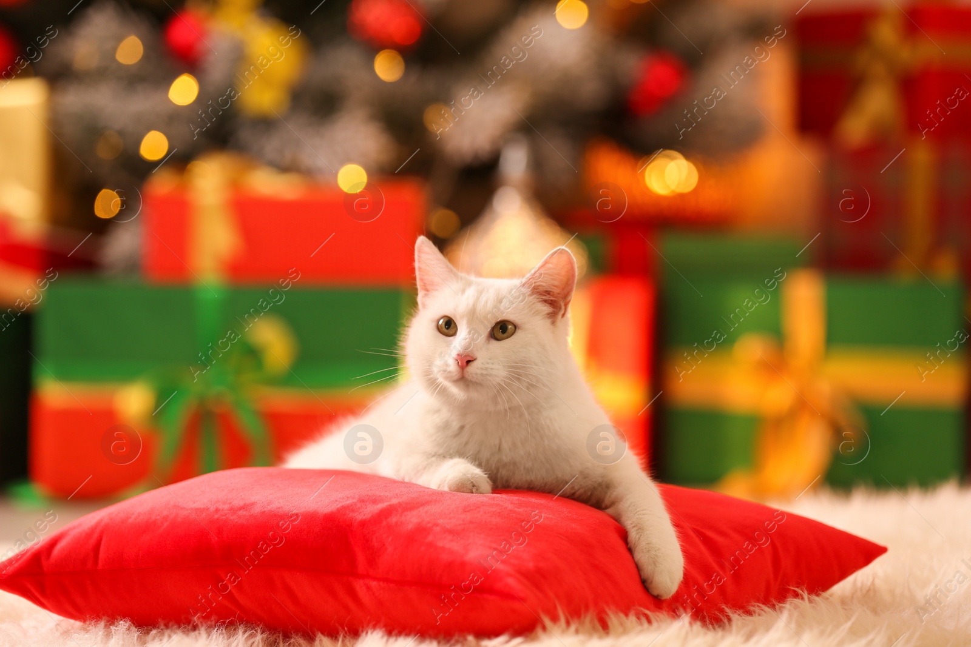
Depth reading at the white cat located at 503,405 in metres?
Approximately 0.734 m

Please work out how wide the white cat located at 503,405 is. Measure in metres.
Approximately 0.225 m

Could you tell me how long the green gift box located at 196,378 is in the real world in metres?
Approximately 0.354 m

